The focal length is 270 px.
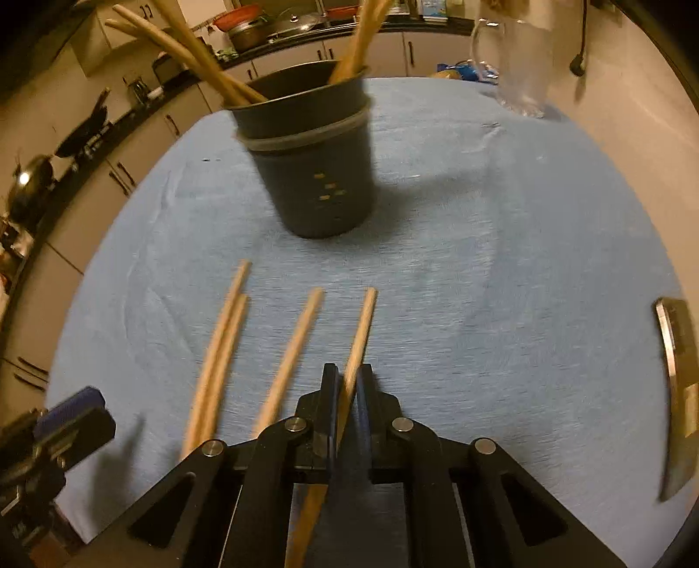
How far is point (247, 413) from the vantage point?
129 millimetres

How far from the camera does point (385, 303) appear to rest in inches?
5.75

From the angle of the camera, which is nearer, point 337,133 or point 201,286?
point 337,133

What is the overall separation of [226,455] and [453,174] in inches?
9.05

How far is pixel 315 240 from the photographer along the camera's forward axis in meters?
0.176

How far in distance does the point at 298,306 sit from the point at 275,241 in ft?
0.189

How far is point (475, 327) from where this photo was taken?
13.0 centimetres

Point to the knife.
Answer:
(677, 393)

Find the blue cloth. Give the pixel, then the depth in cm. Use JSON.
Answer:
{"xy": [503, 306], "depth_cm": 13.2}

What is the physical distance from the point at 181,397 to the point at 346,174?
0.547 feet

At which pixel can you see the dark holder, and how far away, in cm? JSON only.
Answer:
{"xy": [315, 175], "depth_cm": 13.0}

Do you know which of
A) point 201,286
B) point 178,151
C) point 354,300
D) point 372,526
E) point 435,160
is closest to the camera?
point 372,526

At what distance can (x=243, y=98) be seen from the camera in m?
0.107

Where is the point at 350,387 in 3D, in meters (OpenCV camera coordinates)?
(0.003, 0.041, 0.124)

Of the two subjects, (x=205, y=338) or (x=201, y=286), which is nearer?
(x=205, y=338)

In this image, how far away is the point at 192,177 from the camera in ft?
0.887

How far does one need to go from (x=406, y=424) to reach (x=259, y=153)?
0.138 meters

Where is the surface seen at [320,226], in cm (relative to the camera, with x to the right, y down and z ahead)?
(-1.5, -4.7, 16.4)

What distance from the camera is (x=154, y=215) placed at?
0.818 ft

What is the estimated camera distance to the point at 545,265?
13.7 cm
